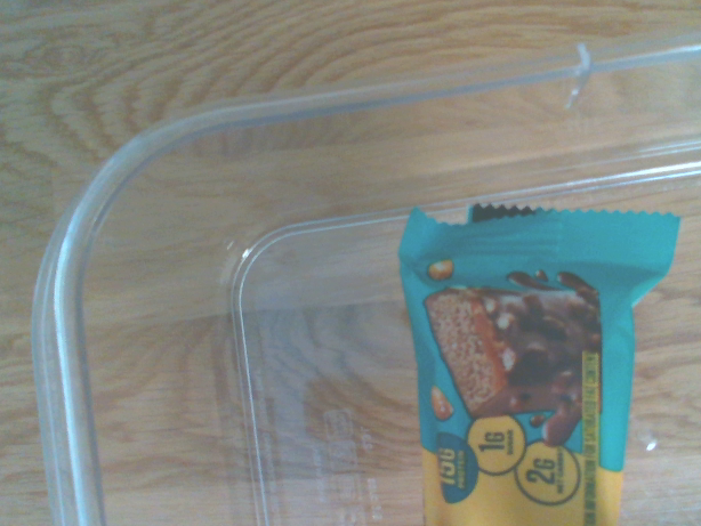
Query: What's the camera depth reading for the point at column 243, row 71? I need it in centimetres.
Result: 22 centimeters
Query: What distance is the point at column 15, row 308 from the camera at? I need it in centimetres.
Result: 22 centimeters
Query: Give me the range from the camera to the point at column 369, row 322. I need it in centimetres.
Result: 21 centimeters
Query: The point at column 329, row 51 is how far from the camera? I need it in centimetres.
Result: 21 centimeters
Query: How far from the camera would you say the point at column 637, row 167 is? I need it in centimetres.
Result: 21 centimeters
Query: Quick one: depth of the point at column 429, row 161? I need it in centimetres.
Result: 21 centimeters
